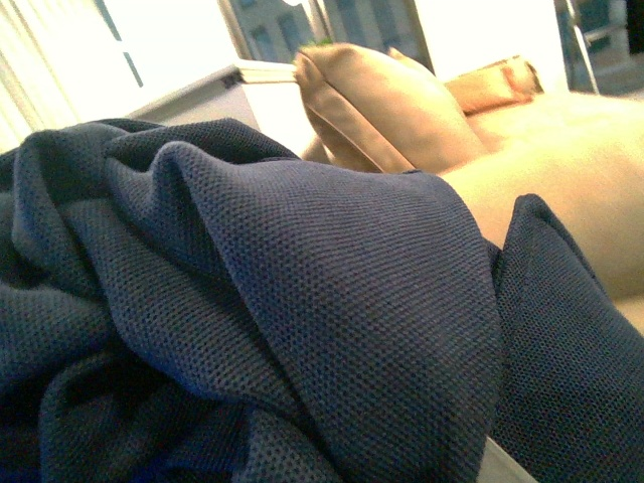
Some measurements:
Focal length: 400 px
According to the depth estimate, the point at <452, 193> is 9.1cm from the camera.
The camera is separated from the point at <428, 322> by 6.3cm.
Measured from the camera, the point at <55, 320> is 6.4cm away.
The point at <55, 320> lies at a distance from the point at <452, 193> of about 8.1cm.
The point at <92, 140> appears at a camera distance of 8.1cm.
